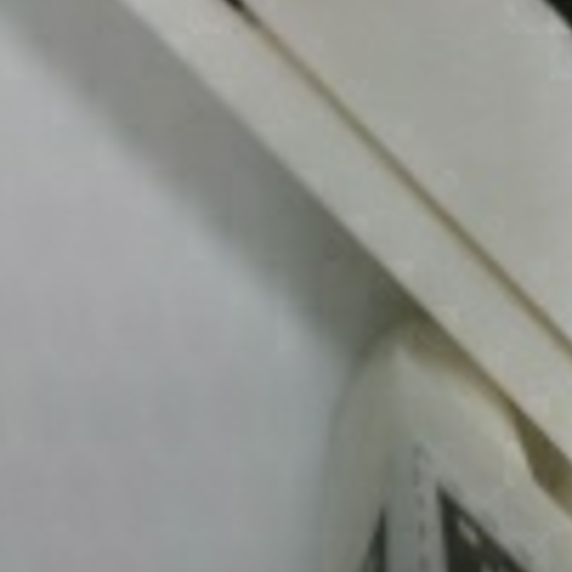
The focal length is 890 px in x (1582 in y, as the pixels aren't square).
[request] Tell me the distance from the camera to the spot at pixel <127, 404>.
A) 29.2 centimeters
B) 15.4 centimeters
[reply] B) 15.4 centimeters
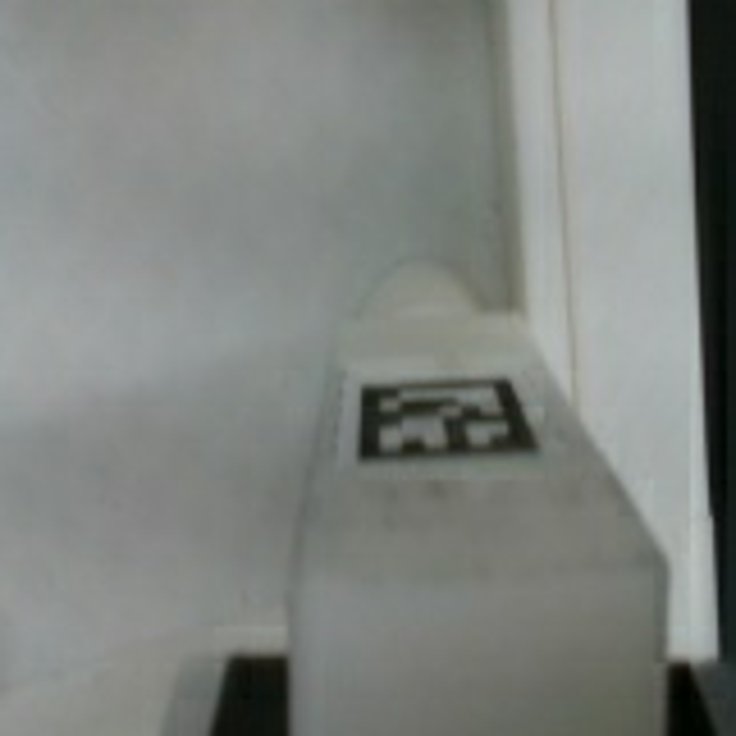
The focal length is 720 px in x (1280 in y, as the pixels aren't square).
[request] Tell me the distance from the camera to the spot at pixel <409, 166>.
A) 53.2 centimeters
B) 14.3 centimeters
C) 27.5 centimeters
[reply] B) 14.3 centimeters
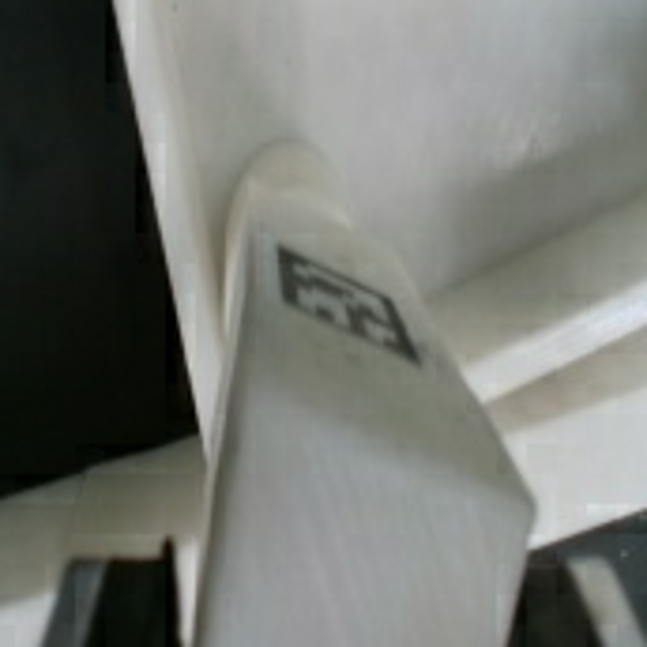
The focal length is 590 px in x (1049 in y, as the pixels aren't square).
[request] Tell me the distance from the camera to the spot at pixel <238, 13>.
A) 14.1 centimeters
B) 24.7 centimeters
[reply] A) 14.1 centimeters
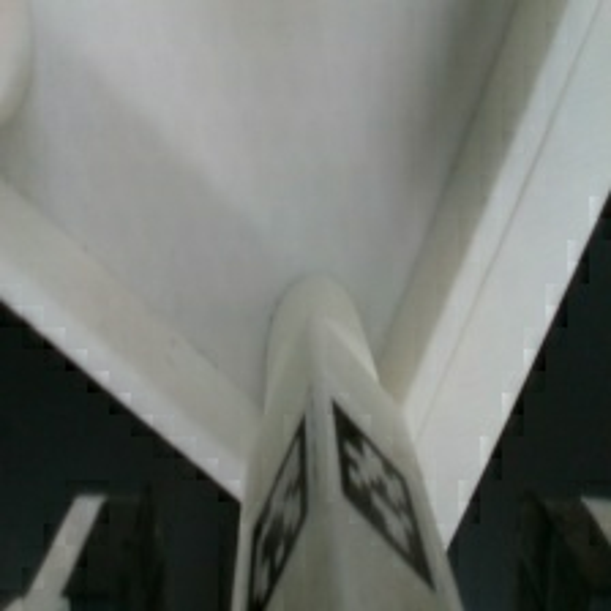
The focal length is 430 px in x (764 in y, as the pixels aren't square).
[request] Tell me the distance from the camera to the spot at pixel <565, 186>.
A) 11.5 centimeters
B) 19.1 centimeters
[reply] A) 11.5 centimeters
